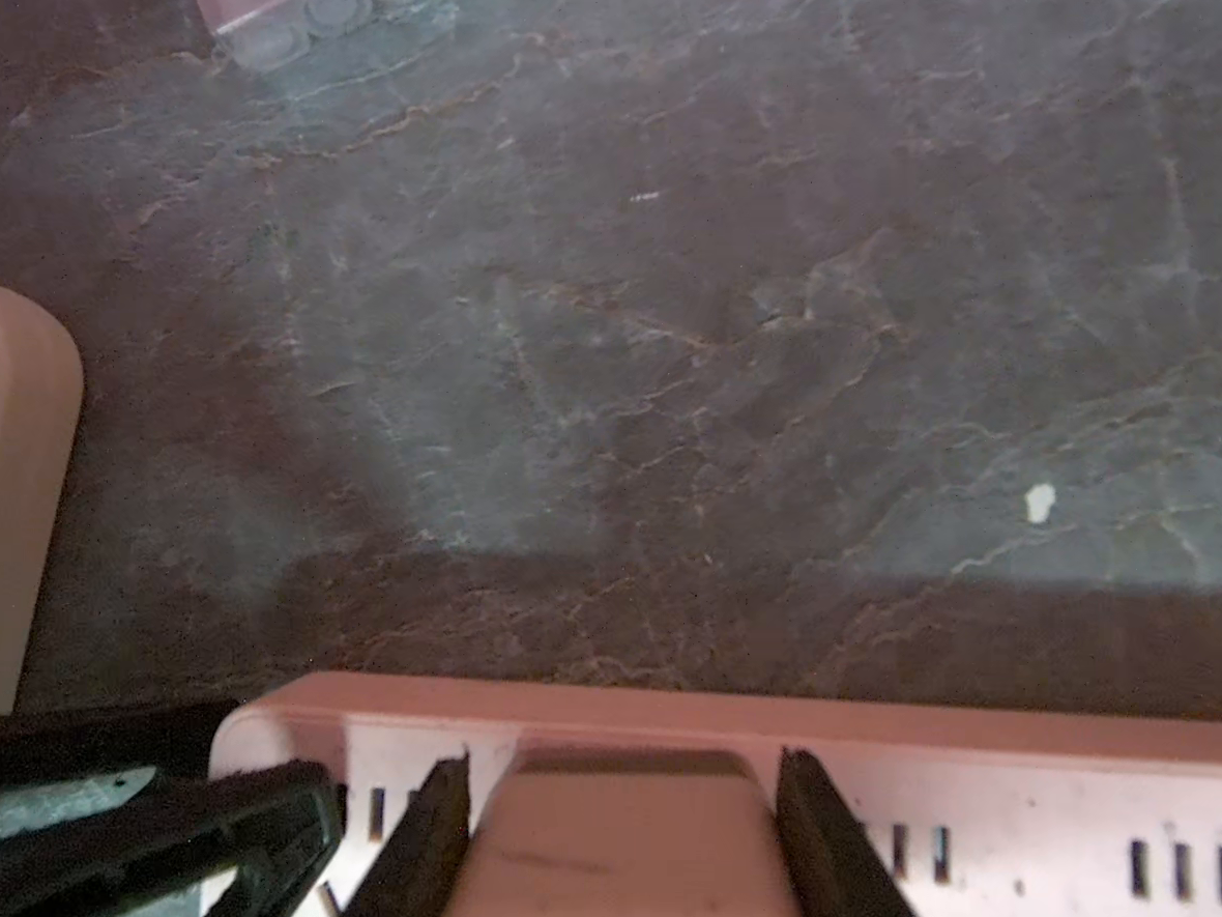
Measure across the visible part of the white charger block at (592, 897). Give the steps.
True span ≈ 3.6 cm
Edge pixels: (451, 897), (793, 897)
Span in the image = 793 − 451 = 342 px
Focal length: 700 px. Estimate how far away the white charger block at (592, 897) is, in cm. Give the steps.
Depth = focal length × true span ÷ span in the image = 700 × 3.6 ÷ 342 = 7.4 cm
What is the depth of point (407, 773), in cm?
11.5
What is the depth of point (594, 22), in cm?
15.2
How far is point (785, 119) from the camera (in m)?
0.148
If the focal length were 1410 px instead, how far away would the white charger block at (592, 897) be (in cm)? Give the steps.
Depth = focal length × true span ÷ span in the image = 1410 × 3.6 ÷ 342 = 14.8 cm
